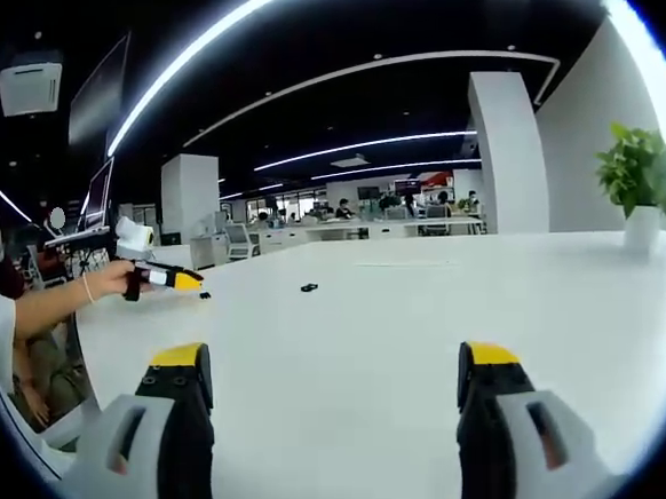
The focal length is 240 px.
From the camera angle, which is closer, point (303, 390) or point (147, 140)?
point (303, 390)

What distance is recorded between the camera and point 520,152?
193.8cm

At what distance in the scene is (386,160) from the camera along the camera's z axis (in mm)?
4813

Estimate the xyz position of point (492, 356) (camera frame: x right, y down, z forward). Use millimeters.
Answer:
(68, 47, 80)

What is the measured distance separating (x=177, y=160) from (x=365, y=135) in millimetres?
3957

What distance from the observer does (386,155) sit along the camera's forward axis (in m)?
4.735

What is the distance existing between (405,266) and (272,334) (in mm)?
382

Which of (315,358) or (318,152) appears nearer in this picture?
(315,358)

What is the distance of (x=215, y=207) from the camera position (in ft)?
15.380

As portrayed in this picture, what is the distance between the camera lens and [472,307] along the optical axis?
29.1cm

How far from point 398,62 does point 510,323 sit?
123.18 inches

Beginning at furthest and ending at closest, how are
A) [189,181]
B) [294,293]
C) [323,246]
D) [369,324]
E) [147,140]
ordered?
[189,181] > [147,140] > [323,246] > [294,293] > [369,324]

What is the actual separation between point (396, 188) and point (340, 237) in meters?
2.258

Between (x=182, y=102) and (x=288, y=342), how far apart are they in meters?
3.835

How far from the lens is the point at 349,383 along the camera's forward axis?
18.2 cm

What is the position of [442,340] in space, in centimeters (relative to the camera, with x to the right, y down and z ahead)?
(11.7, 9.9, 22.8)

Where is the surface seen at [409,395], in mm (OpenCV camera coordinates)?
(60, 116, 159)

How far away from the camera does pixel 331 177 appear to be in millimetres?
4842

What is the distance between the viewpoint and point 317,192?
4.826 metres

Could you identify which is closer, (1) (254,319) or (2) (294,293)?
(1) (254,319)

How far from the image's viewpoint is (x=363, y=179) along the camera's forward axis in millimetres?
4862

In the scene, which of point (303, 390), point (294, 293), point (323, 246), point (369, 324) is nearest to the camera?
point (303, 390)

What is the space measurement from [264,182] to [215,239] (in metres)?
1.843
